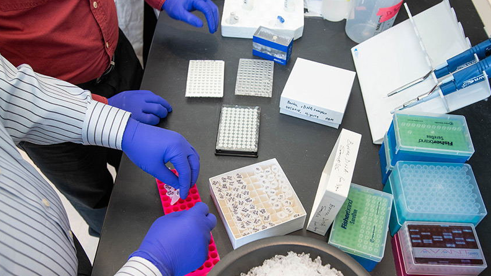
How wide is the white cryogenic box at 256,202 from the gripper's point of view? About 5 inches.
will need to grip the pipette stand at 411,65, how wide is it About 9 inches.
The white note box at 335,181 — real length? About 6 inches.
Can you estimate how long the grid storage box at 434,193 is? About 6 inches.
